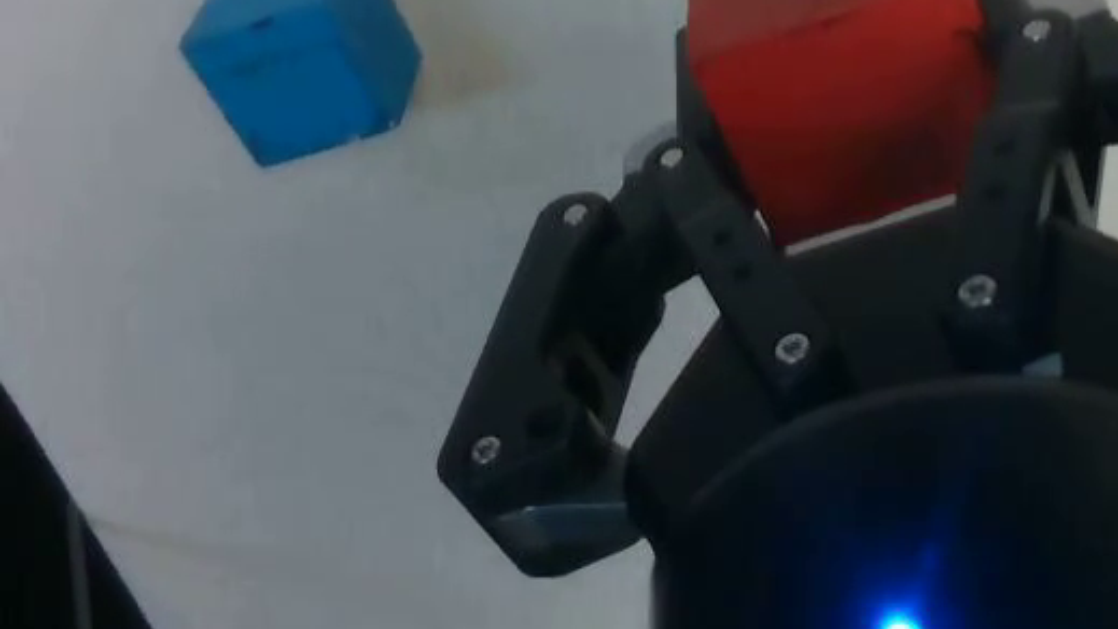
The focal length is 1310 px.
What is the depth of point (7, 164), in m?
0.489
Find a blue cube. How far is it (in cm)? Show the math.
Pixel: (300, 50)
Opposite edges: (214, 102), (395, 3)
Apparent size = √((395 − 214)² + (102 − 3)²) = 206 px
Real size ≈ 6.8 cm
Distance = focal length × real size / apparent size = 1310 × 6.8 / 206 = 43.2 cm
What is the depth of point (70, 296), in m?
0.526
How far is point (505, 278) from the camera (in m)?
0.517
